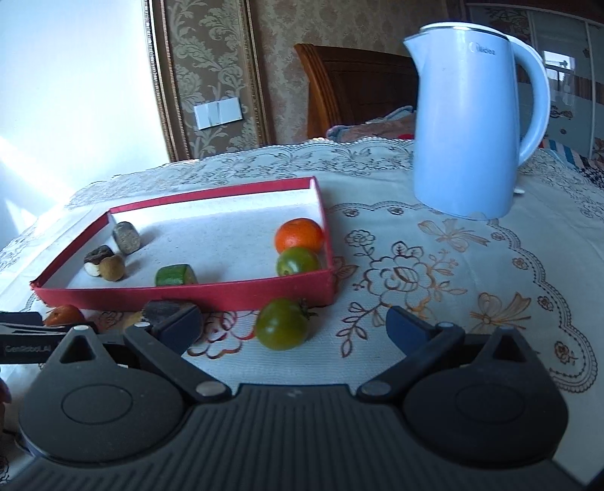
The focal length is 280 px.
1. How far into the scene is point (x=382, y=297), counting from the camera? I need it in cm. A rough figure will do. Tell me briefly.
Point (x=382, y=297) lies at roughly 20 centimeters from the camera.
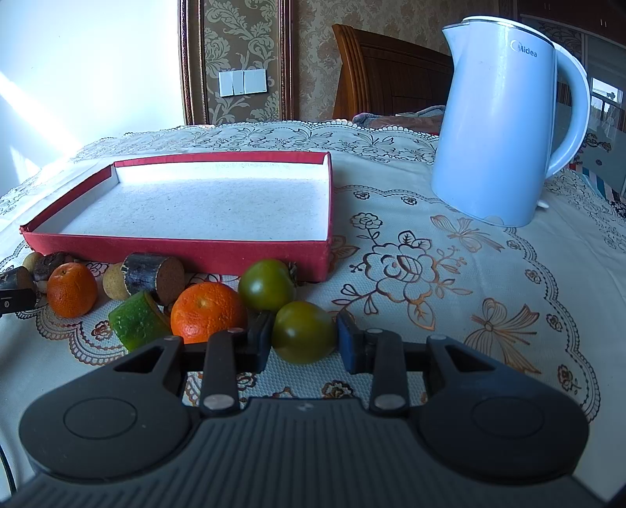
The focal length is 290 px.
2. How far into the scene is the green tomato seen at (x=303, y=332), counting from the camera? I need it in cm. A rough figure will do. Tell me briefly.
The green tomato seen at (x=303, y=332) lies at roughly 12 centimeters from the camera.
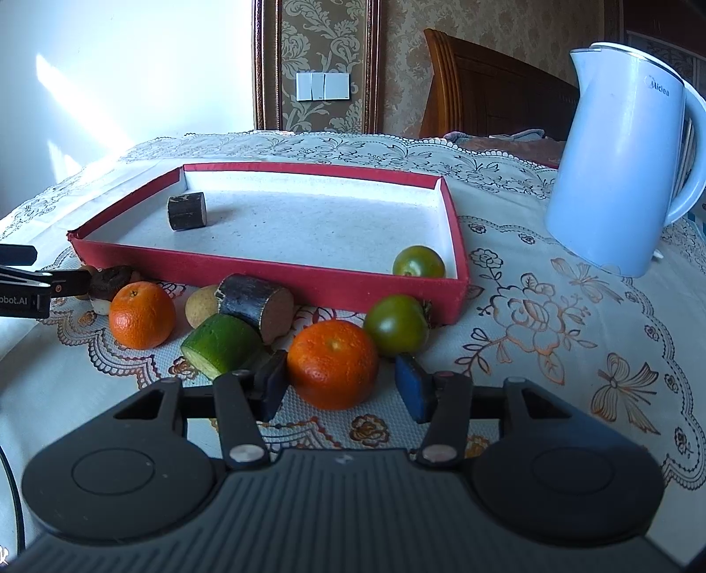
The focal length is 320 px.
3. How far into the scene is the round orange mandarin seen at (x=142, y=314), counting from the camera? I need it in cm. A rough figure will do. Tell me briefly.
The round orange mandarin seen at (x=142, y=314) lies at roughly 16 centimeters from the camera.
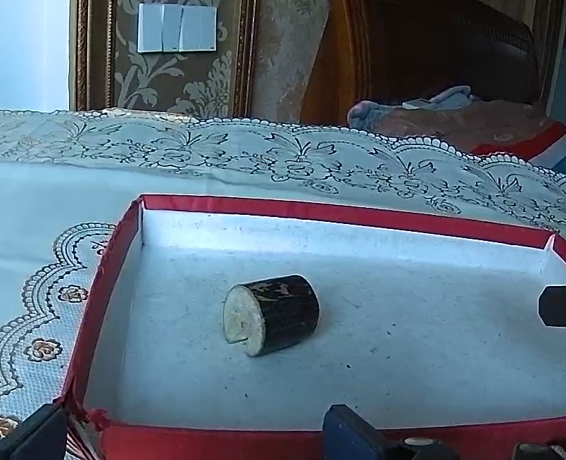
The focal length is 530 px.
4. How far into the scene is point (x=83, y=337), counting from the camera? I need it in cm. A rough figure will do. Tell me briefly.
Point (x=83, y=337) lies at roughly 19 centimeters from the camera.
